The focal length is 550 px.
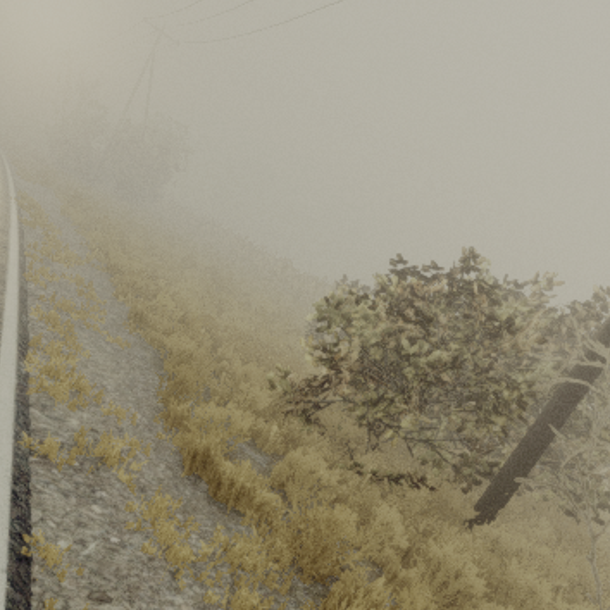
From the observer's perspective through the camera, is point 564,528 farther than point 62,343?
Yes

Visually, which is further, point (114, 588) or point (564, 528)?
point (564, 528)

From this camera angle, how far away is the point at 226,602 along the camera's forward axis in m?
3.49

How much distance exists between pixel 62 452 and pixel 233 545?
62.4 inches

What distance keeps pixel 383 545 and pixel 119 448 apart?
2.88 metres

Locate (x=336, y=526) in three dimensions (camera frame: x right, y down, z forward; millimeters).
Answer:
(236, 1753, 4278)

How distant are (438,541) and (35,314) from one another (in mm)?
5544

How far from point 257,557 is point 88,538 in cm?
133

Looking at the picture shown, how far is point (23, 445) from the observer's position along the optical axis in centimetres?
383

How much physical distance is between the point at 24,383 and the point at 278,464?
292 centimetres

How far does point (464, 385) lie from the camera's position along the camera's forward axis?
23.5 feet

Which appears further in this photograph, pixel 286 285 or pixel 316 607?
pixel 286 285

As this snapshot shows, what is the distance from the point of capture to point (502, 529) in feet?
22.0

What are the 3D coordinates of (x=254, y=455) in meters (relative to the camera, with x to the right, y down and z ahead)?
(-0.61, 1.76, 6.22)

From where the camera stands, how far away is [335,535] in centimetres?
427

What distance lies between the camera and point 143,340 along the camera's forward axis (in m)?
8.56

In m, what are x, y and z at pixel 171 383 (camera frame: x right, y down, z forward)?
(-1.54, 0.90, 6.08)

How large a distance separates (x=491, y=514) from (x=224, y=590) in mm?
4667

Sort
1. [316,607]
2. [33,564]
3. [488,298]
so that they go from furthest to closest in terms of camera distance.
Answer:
[488,298]
[316,607]
[33,564]

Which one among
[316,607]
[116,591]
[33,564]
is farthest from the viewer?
[316,607]

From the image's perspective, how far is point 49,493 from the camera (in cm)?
352

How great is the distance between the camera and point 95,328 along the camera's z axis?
25.4ft
